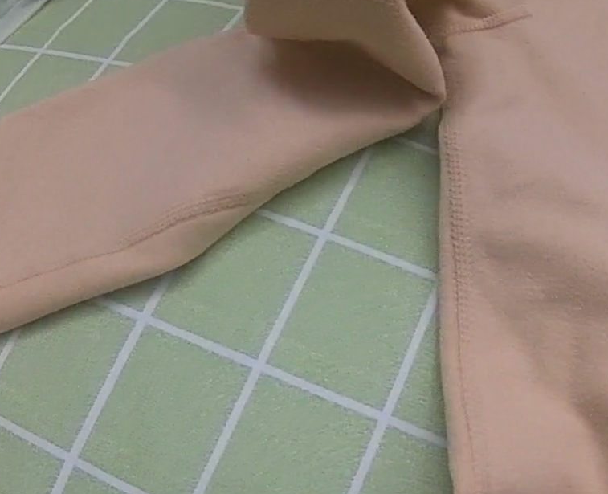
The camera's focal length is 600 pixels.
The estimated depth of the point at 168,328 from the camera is 17.3 cm.
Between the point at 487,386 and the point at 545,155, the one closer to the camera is the point at 487,386.
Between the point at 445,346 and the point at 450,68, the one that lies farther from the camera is the point at 450,68.
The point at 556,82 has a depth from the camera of 22.5 cm.
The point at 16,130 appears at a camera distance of 21.7 cm.
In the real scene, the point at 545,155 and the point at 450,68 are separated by 5.1 cm, point to point.
